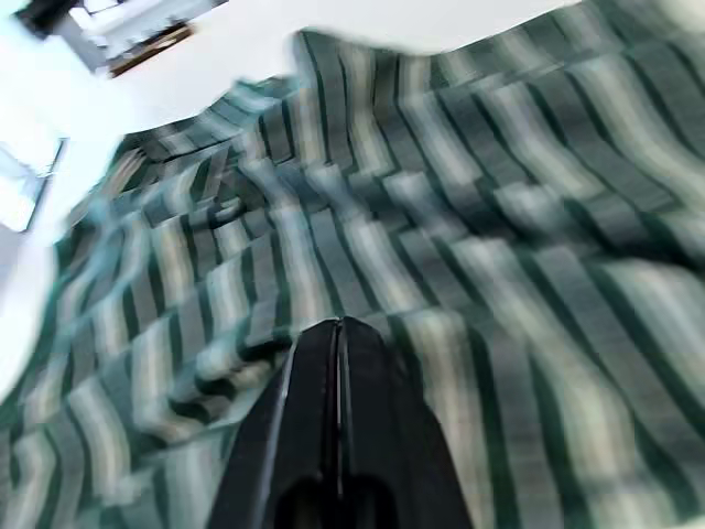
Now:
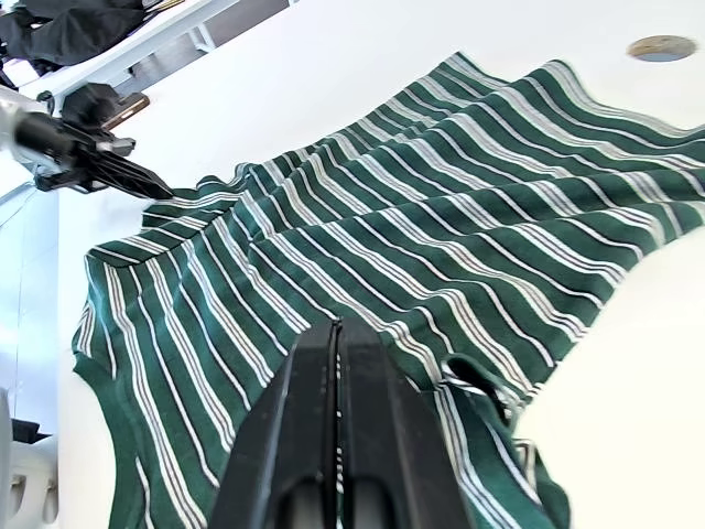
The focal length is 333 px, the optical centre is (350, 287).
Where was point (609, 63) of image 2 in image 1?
out of view
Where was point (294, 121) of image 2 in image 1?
hidden
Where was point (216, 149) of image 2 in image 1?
hidden
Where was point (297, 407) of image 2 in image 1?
on the gripper
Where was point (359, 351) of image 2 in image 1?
on the gripper
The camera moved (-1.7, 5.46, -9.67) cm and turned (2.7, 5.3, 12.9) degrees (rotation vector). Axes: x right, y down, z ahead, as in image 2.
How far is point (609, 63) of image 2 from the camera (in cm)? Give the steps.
Same point in image 1: out of view, so can't triangulate
Depth by eye ≈ 30.3 cm
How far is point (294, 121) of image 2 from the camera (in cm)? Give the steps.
Same point in image 1: hidden, so can't triangulate
Depth by eye ≈ 40.8 cm
